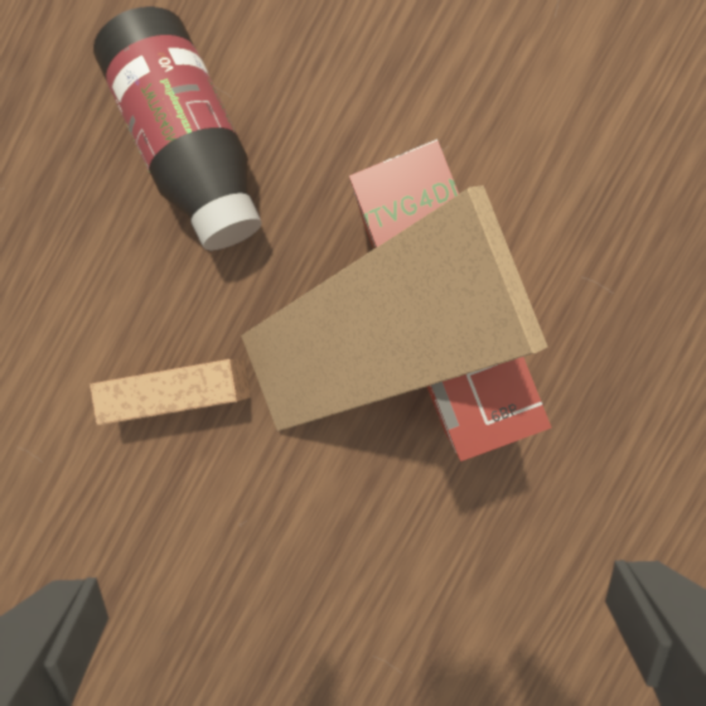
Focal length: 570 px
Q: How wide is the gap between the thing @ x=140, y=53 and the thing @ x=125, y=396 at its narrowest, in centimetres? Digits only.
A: 5.4
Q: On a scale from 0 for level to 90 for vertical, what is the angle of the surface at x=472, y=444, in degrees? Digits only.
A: 0
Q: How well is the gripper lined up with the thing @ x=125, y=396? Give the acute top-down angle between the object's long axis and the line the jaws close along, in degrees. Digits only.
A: 8
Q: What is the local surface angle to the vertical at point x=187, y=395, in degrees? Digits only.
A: 90
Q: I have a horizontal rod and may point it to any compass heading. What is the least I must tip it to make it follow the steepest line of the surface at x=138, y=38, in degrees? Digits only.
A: 10
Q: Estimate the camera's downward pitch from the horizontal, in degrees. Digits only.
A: 85
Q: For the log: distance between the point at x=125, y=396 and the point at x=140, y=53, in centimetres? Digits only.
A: 15.6
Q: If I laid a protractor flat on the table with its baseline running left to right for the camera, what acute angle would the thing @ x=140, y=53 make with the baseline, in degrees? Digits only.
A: 64
